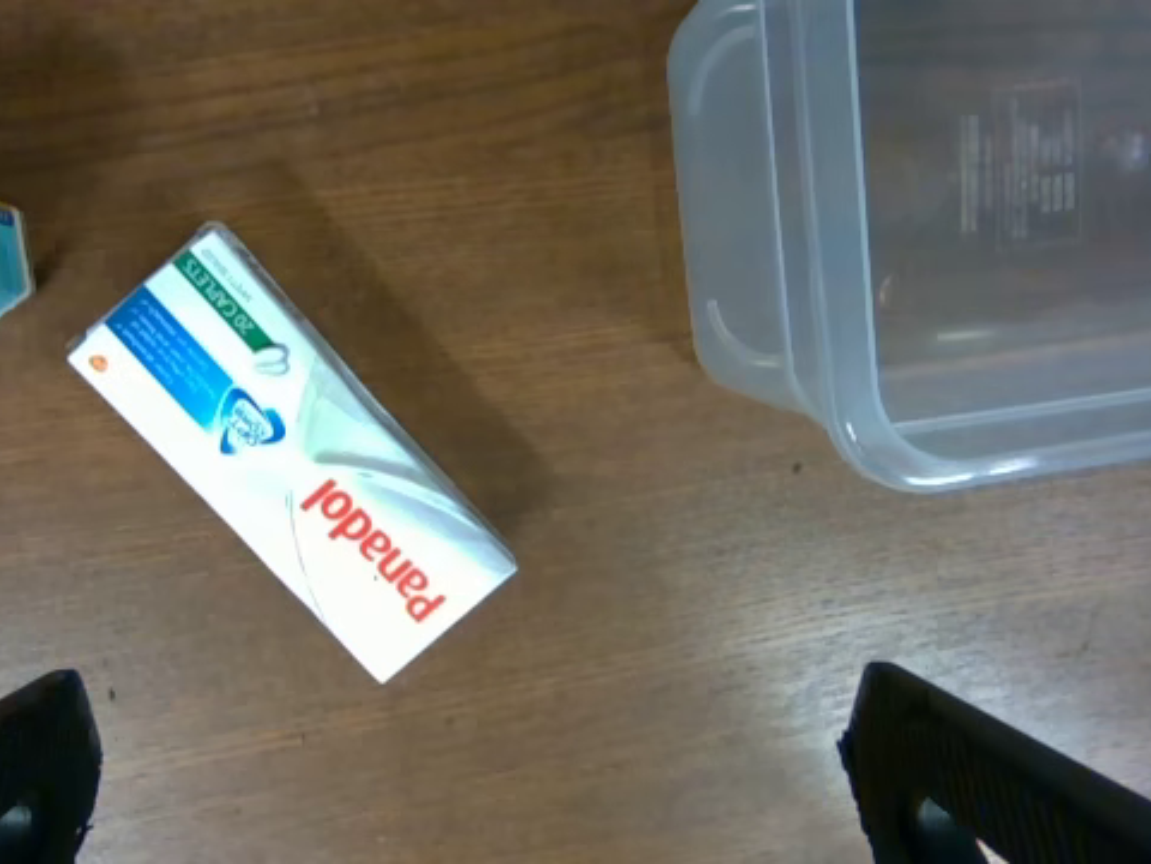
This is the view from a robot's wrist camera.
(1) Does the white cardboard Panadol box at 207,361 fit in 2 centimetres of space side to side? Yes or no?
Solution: No.
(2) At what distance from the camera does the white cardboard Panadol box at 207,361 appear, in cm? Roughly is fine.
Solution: It's about 20 centimetres away.
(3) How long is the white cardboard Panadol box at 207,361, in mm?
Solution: 118 millimetres or so.
